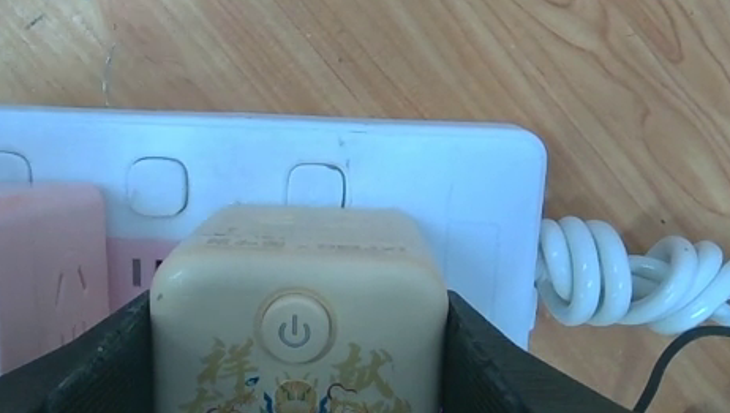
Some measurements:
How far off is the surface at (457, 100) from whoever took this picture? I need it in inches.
About 8.2 in.

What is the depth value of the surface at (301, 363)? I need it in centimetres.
About 12.1 cm.

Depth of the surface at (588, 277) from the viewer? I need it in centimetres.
About 18.2 cm.

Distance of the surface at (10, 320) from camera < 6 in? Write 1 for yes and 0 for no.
1

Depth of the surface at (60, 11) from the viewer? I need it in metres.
About 0.197 m.

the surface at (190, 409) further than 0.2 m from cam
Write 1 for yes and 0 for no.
0

